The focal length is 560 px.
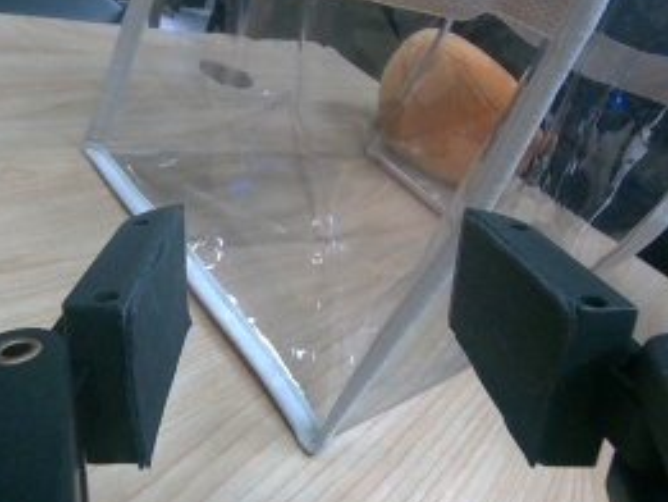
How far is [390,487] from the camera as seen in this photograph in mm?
214

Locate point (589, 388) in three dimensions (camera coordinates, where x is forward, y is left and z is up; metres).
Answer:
(0.080, -0.034, -0.019)

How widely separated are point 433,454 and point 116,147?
0.739 feet

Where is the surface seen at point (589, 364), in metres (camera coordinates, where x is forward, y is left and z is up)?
(0.079, -0.034, -0.015)

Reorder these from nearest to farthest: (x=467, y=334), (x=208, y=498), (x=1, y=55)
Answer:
(x=467, y=334) < (x=208, y=498) < (x=1, y=55)

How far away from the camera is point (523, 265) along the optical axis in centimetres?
8.8

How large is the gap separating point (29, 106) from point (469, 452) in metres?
0.291

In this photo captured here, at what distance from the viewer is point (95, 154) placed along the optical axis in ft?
0.933

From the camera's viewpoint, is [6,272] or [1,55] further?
[1,55]

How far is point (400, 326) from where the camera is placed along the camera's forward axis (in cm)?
18.6

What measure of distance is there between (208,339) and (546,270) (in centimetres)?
16.7

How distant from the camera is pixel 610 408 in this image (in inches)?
3.11

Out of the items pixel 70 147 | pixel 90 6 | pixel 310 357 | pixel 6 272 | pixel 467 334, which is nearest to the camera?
pixel 467 334

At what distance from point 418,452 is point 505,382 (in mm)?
154

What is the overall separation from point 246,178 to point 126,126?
8.0 centimetres

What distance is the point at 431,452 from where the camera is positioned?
0.238m

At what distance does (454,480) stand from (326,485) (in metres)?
0.060

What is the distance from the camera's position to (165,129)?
1.131ft

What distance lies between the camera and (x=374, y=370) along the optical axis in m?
0.195

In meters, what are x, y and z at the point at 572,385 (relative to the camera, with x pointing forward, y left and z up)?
(0.080, -0.032, -0.018)

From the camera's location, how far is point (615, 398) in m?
0.078

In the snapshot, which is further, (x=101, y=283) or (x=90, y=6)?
(x=90, y=6)
